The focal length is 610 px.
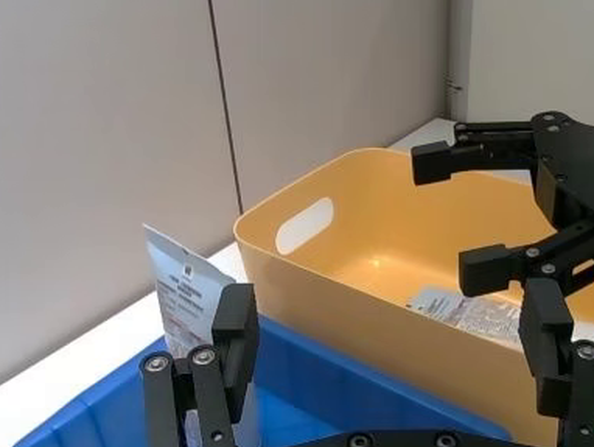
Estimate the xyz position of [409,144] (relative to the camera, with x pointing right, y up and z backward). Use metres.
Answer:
(0.172, 0.121, -0.922)

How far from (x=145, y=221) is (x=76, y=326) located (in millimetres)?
110

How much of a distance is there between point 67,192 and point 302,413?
0.26 meters

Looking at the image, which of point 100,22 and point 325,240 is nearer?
point 100,22

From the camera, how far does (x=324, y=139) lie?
2.578 feet

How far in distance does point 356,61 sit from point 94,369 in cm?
48.8

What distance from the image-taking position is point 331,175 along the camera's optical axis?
22.07 inches

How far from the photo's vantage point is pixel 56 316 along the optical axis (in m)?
0.54

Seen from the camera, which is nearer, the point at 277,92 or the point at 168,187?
the point at 168,187

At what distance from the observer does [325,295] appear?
0.41 m

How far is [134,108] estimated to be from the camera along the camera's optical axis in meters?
0.54

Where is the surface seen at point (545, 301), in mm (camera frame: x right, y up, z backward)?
(68, -21, -161)

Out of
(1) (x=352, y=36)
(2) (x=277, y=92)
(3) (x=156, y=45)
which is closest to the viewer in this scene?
(3) (x=156, y=45)

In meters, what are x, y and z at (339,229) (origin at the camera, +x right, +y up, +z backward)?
(0.043, -0.006, -0.596)

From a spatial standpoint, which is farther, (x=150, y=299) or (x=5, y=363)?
(x=150, y=299)

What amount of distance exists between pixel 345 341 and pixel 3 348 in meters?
0.28

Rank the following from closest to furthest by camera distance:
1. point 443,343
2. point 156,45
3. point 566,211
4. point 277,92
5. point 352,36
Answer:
point 566,211 < point 443,343 < point 156,45 < point 277,92 < point 352,36

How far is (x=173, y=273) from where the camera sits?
34.2 cm

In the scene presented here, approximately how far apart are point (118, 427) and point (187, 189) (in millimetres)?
271

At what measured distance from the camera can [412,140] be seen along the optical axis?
93.3cm

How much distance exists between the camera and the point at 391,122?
90.4cm

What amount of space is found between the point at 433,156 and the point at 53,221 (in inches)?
13.51

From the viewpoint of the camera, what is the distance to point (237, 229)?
0.47m
